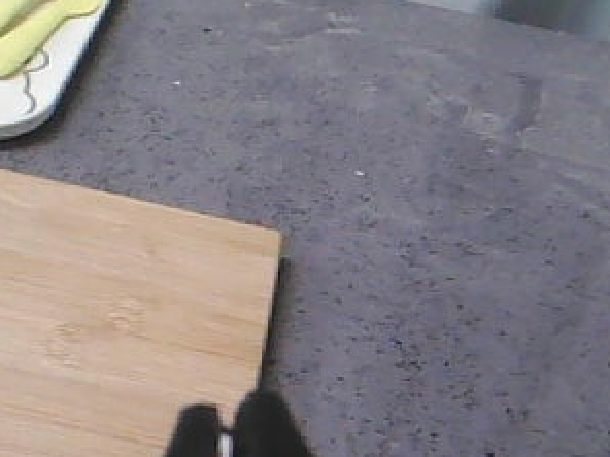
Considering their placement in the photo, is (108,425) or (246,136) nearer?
(108,425)

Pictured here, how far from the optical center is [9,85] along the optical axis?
51.1 centimetres

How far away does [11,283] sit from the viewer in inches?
14.49

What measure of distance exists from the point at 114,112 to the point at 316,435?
22.9 cm

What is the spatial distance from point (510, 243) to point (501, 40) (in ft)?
0.816

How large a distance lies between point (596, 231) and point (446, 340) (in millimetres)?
137

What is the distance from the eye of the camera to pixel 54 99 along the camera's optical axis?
48.7 cm

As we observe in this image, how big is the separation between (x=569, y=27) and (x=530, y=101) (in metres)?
0.178

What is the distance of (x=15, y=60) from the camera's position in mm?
525

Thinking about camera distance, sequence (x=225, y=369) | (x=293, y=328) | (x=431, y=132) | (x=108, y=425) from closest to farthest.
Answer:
(x=108, y=425), (x=225, y=369), (x=293, y=328), (x=431, y=132)

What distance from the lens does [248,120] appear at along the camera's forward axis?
0.541 m

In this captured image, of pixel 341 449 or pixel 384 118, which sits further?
pixel 384 118

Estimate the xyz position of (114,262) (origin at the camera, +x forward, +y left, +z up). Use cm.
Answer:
(38.9, 7.4, -1.3)

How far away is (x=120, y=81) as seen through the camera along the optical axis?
21.49 inches

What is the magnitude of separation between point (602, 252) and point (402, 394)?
0.535 feet

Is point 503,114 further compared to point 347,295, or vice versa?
point 503,114

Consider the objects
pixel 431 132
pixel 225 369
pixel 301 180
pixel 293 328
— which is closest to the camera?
pixel 225 369

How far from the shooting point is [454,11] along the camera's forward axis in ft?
2.376

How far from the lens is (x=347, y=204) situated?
0.493 meters

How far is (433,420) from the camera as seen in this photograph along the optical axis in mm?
383

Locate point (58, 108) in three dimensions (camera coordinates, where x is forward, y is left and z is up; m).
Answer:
(0.511, 0.126, 0.062)

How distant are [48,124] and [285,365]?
19.1 centimetres

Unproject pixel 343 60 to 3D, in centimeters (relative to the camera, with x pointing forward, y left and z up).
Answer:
(62.4, -2.3, 10.3)
